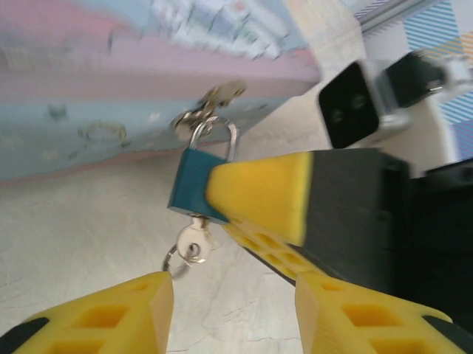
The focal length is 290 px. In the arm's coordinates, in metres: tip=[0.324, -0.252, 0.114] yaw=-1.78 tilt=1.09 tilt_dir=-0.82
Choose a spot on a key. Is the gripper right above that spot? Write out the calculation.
Key: at (194, 240)
Going straight down, the gripper lands at: (102, 287)
Offset right in the image ≈ -0.003 m
Offset up in the image ≈ 0.016 m
Image right, in the arm's axes = (cos(yaw), sin(yaw)) = (cos(-1.78), sin(-1.78)) = (-0.208, -0.978)
Image up, in the arm's axes = (-sin(yaw), cos(yaw)) = (0.978, -0.208)
Move = offset right × image right + offset up × image up = -0.003 × (-0.208, -0.978) + 0.016 × (0.978, -0.208) = (0.016, 0.000) m
Target = tip + move = (0.324, -0.252) + (0.016, 0.000) = (0.340, -0.252) m
Distance to move = √(0.016² + 0.000²) = 0.016 m
Lined up (within 0.02 m)? 0.016 < 0.02, so yes
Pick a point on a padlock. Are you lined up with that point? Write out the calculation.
Padlock: at (194, 183)
Going straight down, the gripper lands at: (102, 287)
Offset right in the image ≈ -0.009 m (measured parallel to the ground, though from here the point appears right of the landing spot)
Offset up in the image ≈ 0.036 m
Image right, in the arm's axes = (cos(yaw), sin(yaw)) = (cos(-1.78), sin(-1.78)) = (-0.208, -0.978)
Image up, in the arm's axes = (-sin(yaw), cos(yaw)) = (0.978, -0.208)
Move = offset right × image right + offset up × image up = -0.009 × (-0.208, -0.978) + 0.036 × (0.978, -0.208) = (0.037, 0.001) m
Target = tip + move = (0.324, -0.252) + (0.037, 0.001) = (0.361, -0.251) m
Distance to move = √(0.037² + 0.001²) = 0.037 m
Lined up (within 0.02 m)? 0.037 ≥ 0.02, so no
